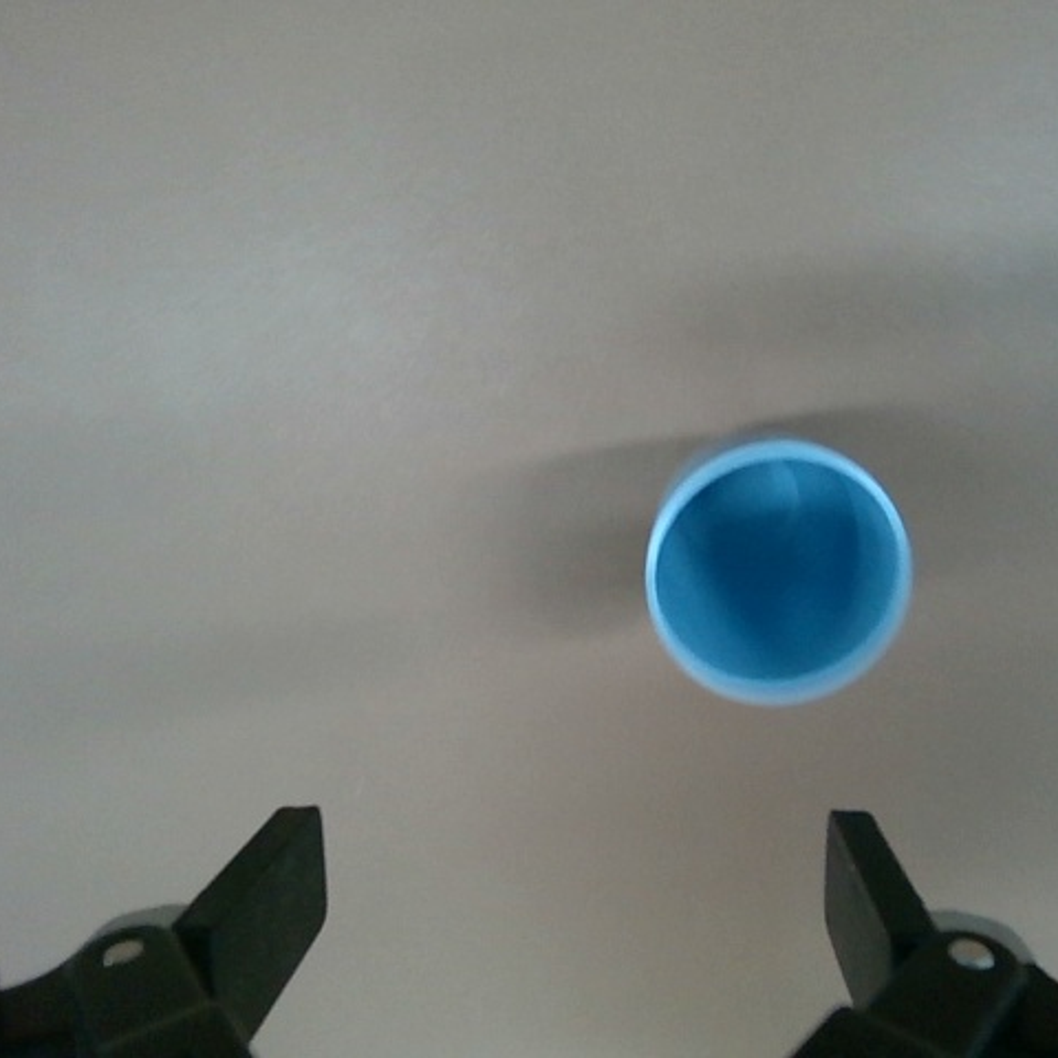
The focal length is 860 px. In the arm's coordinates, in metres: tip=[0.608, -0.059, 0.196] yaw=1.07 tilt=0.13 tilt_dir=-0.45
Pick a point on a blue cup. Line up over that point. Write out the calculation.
Blue cup: at (781, 549)
Spot straight below the gripper: (600, 585)
Error right in the image ≈ 0.074 m
Error up in the image ≈ 0.015 m
Image right, in the arm's axes = (cos(yaw), sin(yaw)) = (cos(1.07), sin(1.07)) = (0.480, 0.877)
Image up, in the arm's axes = (-sin(yaw), cos(yaw)) = (-0.877, 0.480)
Move = error right · image right + error up · image up = 0.074 · (0.480, 0.877) + 0.015 · (-0.877, 0.480) = (0.022, 0.072) m
Target = tip + move = (0.608, -0.059) + (0.022, 0.072) = (0.630, 0.013) m
Distance to move = √(0.022² + 0.072²) = 0.075 m
Lined up before the move (within 0.02 m)? 0.075 ≥ 0.02, so no
